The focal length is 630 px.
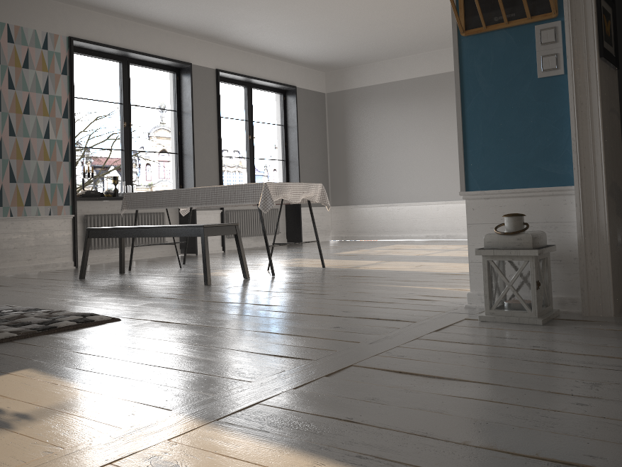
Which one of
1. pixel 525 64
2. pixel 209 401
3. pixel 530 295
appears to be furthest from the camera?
pixel 525 64

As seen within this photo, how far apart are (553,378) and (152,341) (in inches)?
64.6

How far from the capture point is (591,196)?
111 inches

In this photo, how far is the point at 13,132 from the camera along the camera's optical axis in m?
6.60

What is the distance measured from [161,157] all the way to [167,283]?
4367cm

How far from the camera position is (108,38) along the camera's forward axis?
7.48 metres

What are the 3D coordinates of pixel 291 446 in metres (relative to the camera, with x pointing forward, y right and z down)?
(1.46, -0.04, 0.48)

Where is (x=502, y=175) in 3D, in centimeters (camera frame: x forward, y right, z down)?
(310, 96, -29)

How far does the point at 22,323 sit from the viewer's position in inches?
128

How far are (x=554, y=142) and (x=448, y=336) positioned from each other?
111cm

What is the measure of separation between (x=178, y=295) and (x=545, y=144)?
2540mm

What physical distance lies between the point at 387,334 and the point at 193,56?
6.84 meters

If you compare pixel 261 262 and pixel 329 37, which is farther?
pixel 329 37

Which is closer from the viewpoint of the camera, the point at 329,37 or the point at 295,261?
the point at 295,261

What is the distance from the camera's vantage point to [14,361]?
2.49 meters

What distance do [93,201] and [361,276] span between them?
4.12 metres

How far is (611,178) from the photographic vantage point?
2.87 meters

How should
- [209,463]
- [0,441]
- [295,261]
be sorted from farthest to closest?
[295,261] > [0,441] > [209,463]

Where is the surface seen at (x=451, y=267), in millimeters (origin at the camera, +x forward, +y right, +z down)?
(5352, 1199, 288)

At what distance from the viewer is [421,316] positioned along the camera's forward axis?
3.04 meters

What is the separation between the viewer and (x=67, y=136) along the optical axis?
23.2 feet

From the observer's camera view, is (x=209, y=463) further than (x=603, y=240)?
No

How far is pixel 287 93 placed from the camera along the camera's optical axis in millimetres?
10404
